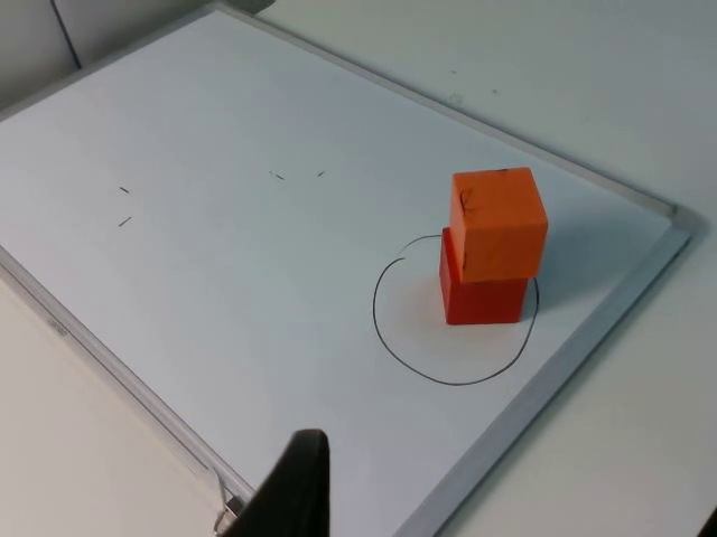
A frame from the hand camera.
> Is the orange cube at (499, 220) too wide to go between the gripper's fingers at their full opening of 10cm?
nope
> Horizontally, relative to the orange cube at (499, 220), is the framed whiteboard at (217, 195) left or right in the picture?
left
